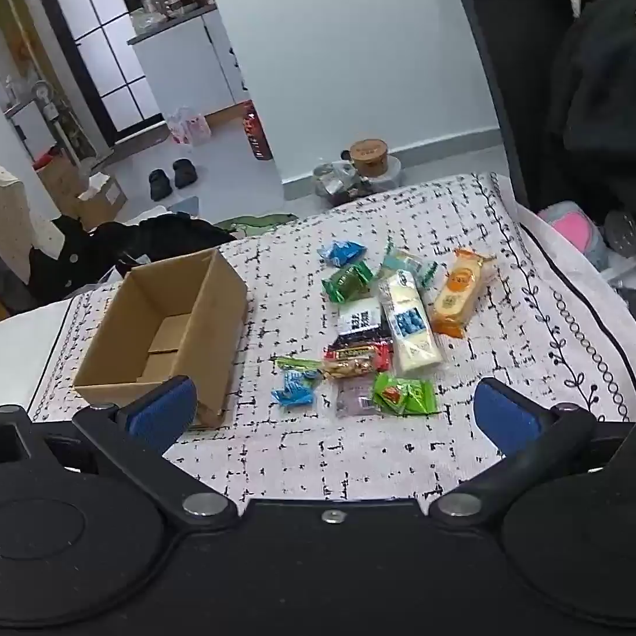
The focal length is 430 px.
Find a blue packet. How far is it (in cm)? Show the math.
Location: (342, 252)
Edges: (324, 261), (358, 244)
Size in the image = √((358 - 324)² + (261 - 244)²) = 38 px
Physical size ≈ 5.1 cm
Depth = focal length · physical size / size in the image = 430 · 5.1 / 38 = 57.7 cm
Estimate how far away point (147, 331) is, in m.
0.587
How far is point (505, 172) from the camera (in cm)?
149.9
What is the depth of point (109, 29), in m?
2.555
